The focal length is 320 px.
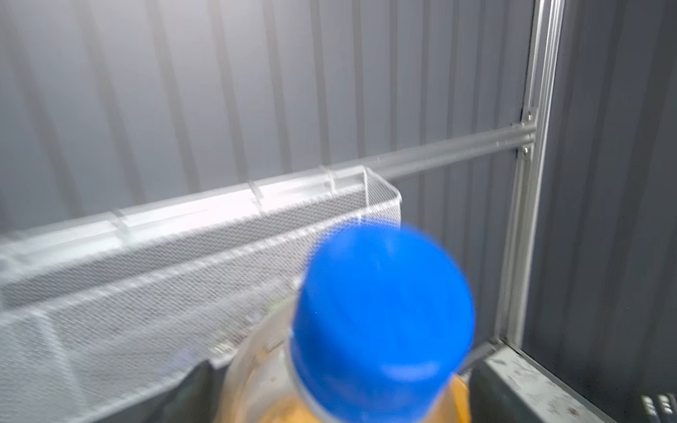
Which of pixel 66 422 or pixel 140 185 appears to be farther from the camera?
pixel 140 185

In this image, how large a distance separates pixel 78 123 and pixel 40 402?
8.72 inches

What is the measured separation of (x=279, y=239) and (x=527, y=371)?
65.1 cm

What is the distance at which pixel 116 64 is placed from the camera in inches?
12.02

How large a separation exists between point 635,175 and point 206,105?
0.621m

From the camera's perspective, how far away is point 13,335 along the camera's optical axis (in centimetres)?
22.7

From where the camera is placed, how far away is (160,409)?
77mm

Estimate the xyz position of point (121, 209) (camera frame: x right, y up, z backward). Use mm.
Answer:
(-231, 3, -346)

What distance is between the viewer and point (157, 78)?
1.064 ft

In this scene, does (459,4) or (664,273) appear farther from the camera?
(664,273)

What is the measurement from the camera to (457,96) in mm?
513

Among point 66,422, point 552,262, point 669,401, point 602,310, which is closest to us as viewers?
point 66,422

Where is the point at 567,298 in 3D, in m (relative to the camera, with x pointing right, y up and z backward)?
(0.453, -0.160, -0.645)

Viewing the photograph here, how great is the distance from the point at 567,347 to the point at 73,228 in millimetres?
848

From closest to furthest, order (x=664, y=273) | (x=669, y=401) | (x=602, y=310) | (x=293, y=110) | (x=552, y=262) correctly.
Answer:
(x=293, y=110) → (x=669, y=401) → (x=664, y=273) → (x=602, y=310) → (x=552, y=262)

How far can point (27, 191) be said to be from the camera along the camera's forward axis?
30.6 cm

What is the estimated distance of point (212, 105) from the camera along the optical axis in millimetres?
355

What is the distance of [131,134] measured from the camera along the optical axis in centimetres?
33.0

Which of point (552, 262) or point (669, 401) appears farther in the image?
point (552, 262)

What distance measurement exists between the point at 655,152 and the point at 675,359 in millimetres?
305

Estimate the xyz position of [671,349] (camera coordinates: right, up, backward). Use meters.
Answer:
(0.520, -0.201, -0.512)

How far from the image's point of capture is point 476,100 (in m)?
0.534

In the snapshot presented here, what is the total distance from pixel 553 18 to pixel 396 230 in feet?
2.108
